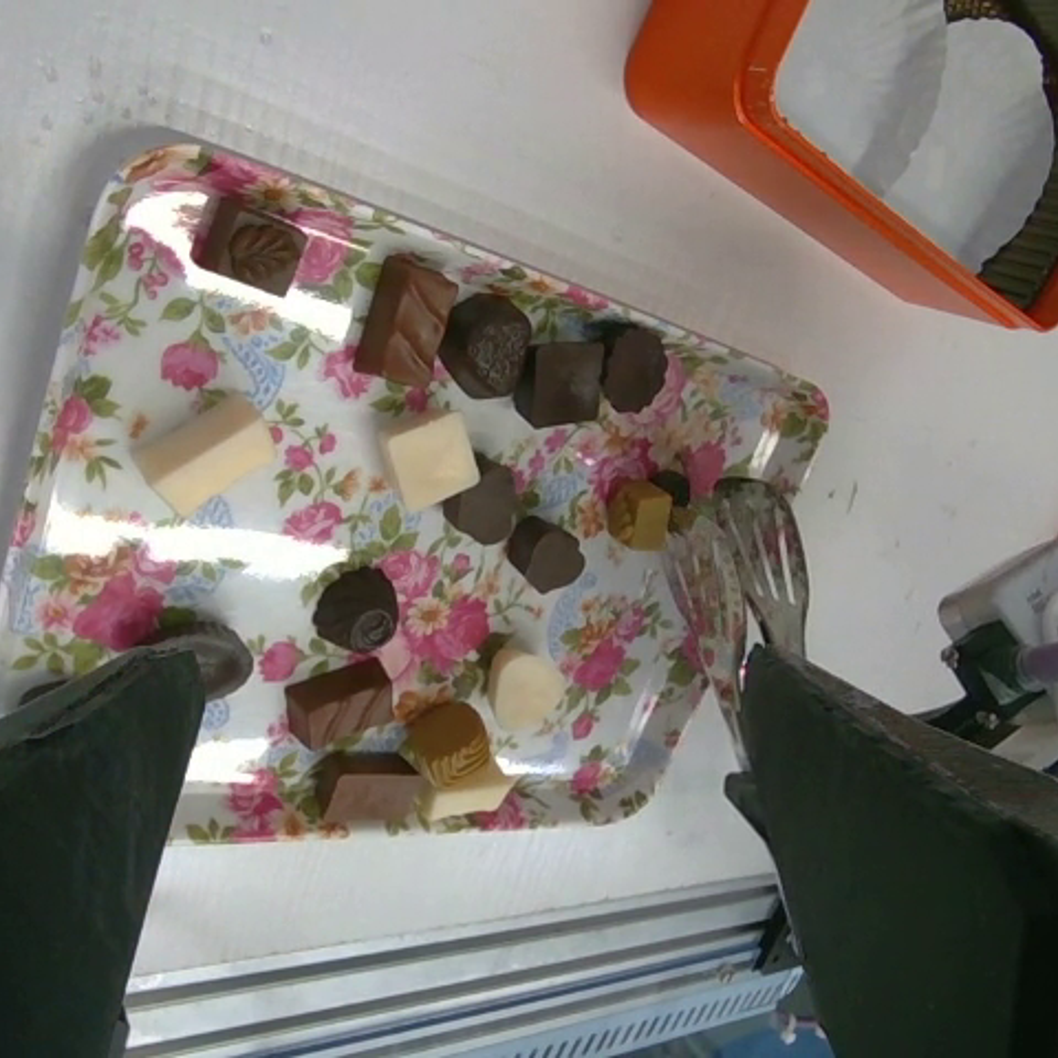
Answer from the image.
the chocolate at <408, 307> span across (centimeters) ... 2.3
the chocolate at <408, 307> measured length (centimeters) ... 3.4
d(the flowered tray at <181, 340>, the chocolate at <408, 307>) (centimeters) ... 6.5
